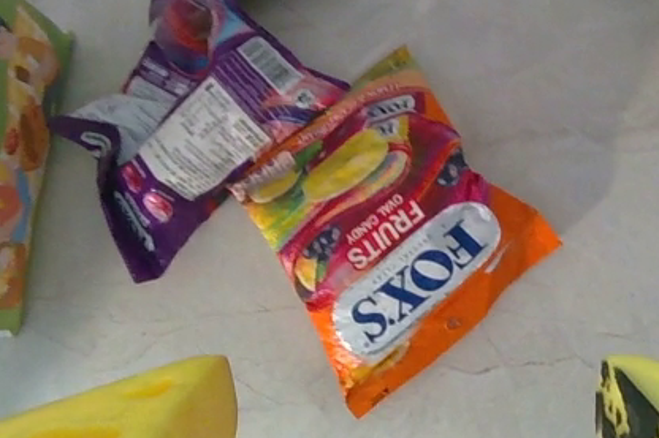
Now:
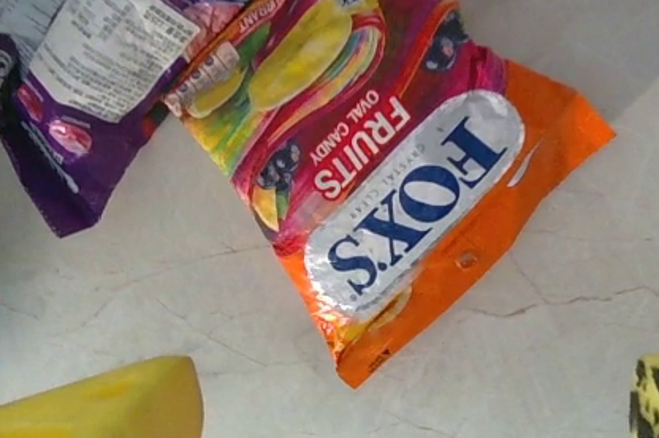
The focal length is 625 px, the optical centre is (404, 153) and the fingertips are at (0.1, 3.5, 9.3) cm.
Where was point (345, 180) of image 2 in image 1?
[371, 256]
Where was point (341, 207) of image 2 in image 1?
[366, 275]
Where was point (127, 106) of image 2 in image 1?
[203, 189]
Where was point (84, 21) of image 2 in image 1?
[191, 123]
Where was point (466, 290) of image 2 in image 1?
[447, 349]
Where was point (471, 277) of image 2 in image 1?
[453, 338]
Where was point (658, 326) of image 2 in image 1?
[585, 388]
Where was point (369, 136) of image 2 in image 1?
[393, 226]
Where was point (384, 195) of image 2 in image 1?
[399, 268]
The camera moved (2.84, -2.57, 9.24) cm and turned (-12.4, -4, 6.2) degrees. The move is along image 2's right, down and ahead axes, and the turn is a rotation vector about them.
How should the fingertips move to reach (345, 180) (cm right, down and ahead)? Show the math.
Same point in image 1: (371, 256)
Lens distortion: small
Without the rotation = (371, 256) rotated by (12.4, 4, -6.2) degrees = (419, 121)
Parallax in x = 419 - 345 = 74 px
Pixels from centre = 419 - 404 = 15 px
Depth = (focal length × move right - pixels from centre × move ahead) / parallax = (625 × 2.84 - 15 × 9.24) / 74 = (1775 - 138.6) / 74 = 1636.4 / 74 = 22.1 cm
Right of the camera = (x - centre x) × depth / focal length = (345 - 404) × 22.1 / 625 = -2.1 cm
Down from the camera = (y - centre y) × depth / focal length = (180 - 153) × 22.1 / 625 = 1.0 cm
Offset = (right, down, depth) - fingertips = (-2.1, 1.0, 22.1) - (0.1, 3.5, 9.3) = (-2.2, -2.5, 12.8) cm
Between the fingers? no
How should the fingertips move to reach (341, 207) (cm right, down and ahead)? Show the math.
Same point in image 1: (366, 275)
Lens distortion: small
Without the rotation = (366, 275) rotated by (12.4, 4, -6.2) degrees = (416, 139)
Parallax in x = 416 - 341 = 75 px
Pixels from centre = 416 - 404 = 12 px
Depth = (focal length × move right - pixels from centre × move ahead) / parallax = (625 × 2.84 - 12 × 9.24) / 75 = (1775 - 110.88) / 75 = 1664.12 / 75 = 22.2 cm
Right of the camera = (x - centre x) × depth / focal length = (341 - 404) × 22.2 / 625 = -2.2 cm
Down from the camera = (y - centre y) × depth / focal length = (207 - 153) × 22.2 / 625 = 1.9 cm
Offset = (right, down, depth) - fingertips = (-2.2, 1.9, 22.2) - (0.1, 3.5, 9.3) = (-2.3, -1.6, 12.9) cm
Between the fingers? no
